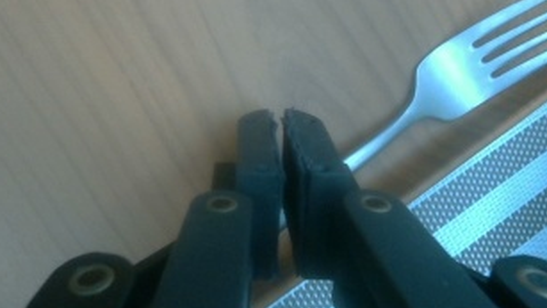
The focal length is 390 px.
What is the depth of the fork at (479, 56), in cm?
13.5
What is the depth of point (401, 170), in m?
0.128
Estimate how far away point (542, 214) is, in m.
0.139
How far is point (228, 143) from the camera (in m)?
0.119
